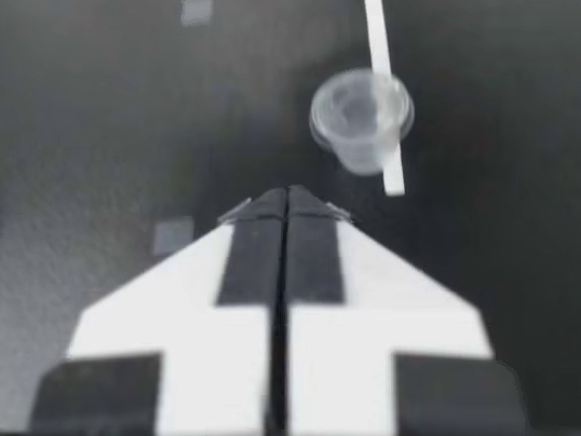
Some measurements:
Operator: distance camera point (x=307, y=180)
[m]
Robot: Somewhere near 0.336 meters.
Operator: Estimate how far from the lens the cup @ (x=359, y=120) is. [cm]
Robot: That's 33.0 centimeters.
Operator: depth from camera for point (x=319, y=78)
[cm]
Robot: Approximately 37.6 centimeters.
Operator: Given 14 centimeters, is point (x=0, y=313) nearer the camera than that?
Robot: No
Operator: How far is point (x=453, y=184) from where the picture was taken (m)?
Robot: The camera is 0.319 meters from point (x=453, y=184).
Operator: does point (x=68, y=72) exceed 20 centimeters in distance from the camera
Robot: Yes
